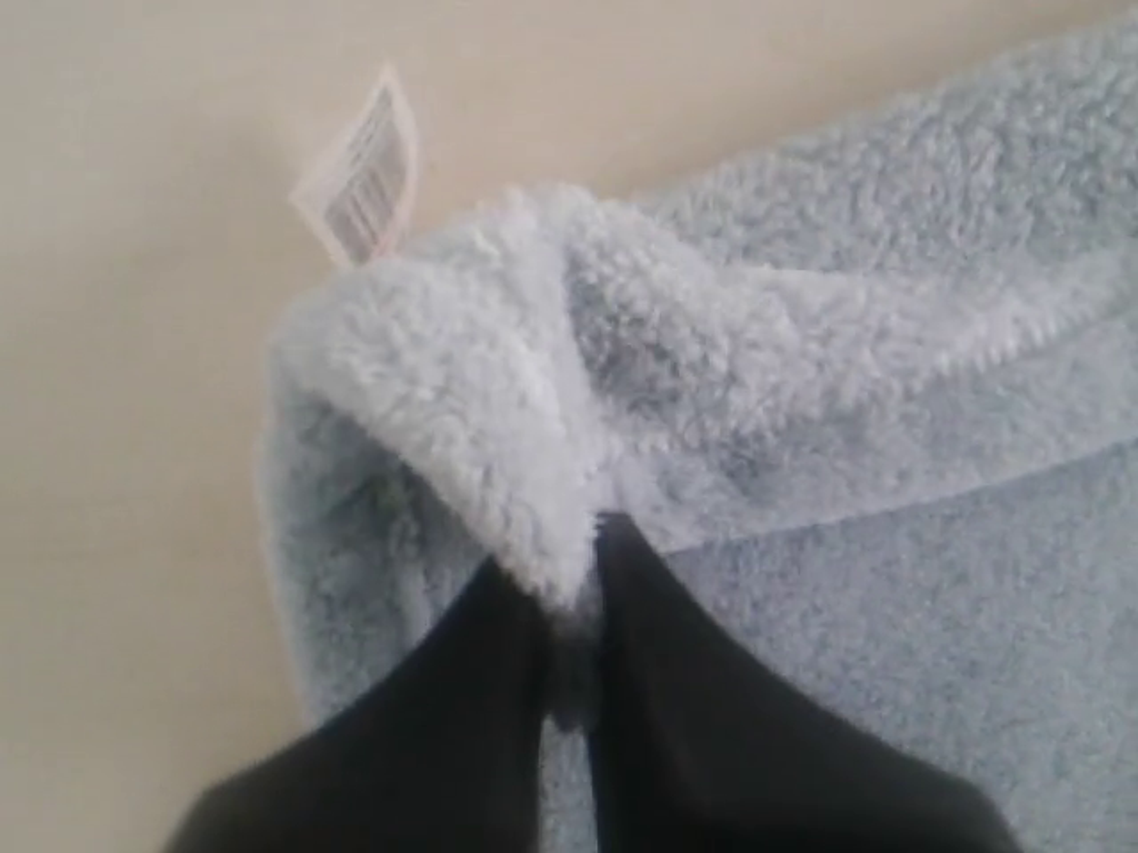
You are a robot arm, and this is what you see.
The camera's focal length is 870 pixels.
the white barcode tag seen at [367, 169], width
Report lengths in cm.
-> 1.7 cm
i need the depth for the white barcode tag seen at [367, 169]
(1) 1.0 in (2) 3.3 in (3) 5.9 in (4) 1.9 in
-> (3)
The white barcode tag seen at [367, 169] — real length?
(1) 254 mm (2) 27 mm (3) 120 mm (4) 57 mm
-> (2)
